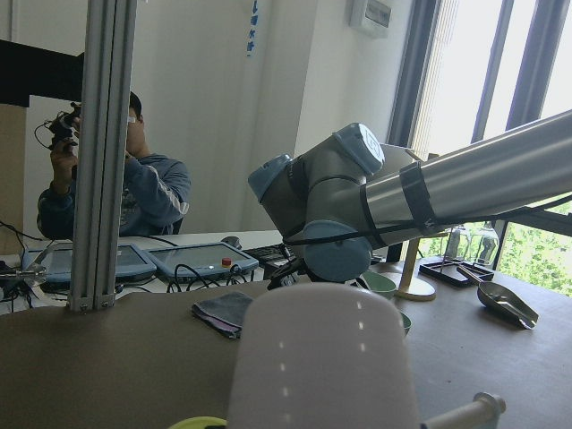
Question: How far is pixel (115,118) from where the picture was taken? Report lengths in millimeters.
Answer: Roughly 628 mm.

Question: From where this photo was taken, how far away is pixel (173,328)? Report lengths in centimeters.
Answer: The camera is 67.0 cm from pixel (173,328).

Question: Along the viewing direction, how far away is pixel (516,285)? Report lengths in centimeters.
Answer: Looks like 122.7 cm.

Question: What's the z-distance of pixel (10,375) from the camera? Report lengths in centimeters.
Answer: I'd estimate 49.6 cm.

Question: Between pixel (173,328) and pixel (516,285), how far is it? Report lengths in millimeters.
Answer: It's about 1026 mm.

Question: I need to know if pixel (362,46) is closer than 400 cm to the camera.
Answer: yes

